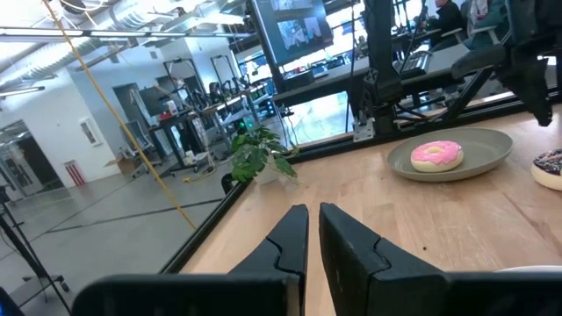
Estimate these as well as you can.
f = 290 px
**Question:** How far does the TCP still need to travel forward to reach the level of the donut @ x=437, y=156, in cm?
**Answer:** ~32.7 centimetres

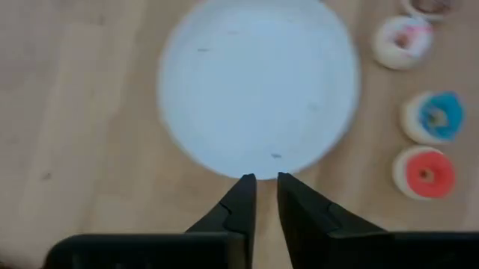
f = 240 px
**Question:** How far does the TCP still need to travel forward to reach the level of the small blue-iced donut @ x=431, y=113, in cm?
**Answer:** ~12.2 centimetres

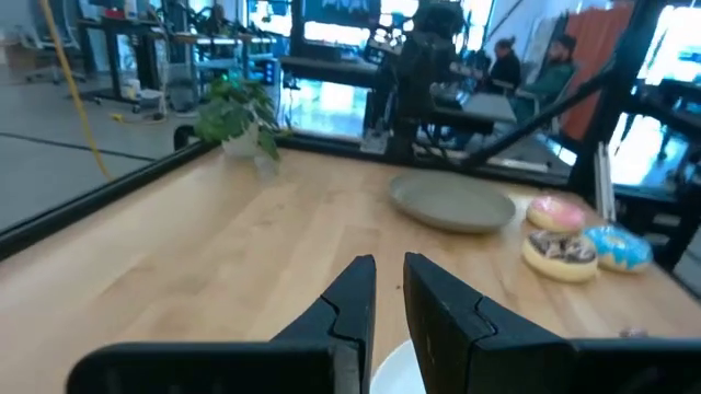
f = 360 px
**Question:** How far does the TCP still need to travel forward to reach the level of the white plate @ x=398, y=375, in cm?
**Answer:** ~8.9 centimetres

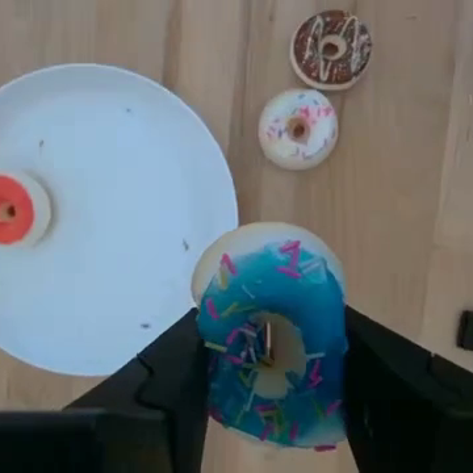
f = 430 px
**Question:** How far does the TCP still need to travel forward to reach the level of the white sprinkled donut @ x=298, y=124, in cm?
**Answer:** ~17.6 centimetres

